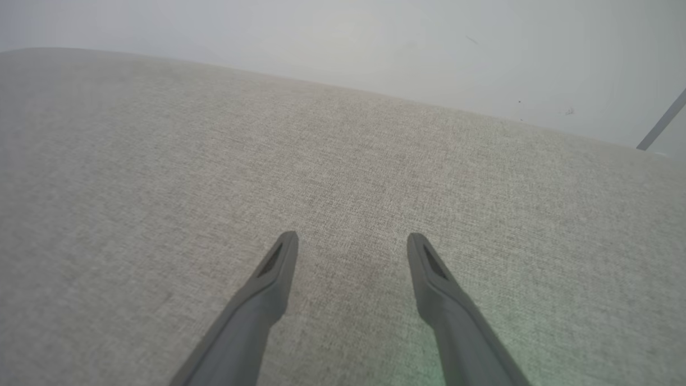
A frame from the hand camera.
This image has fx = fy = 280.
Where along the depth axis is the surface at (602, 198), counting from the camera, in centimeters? Its depth is about 16.1 centimeters.
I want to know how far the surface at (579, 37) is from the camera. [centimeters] The surface at (579, 37) sits about 30.4 centimeters away.
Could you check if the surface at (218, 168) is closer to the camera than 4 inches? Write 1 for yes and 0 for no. 0
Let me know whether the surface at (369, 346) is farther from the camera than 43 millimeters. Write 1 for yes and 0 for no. 1
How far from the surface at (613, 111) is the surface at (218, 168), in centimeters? Best guess: 46.2 centimeters.
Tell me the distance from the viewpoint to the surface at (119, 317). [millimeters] The camera is 108 millimeters from the surface at (119, 317).
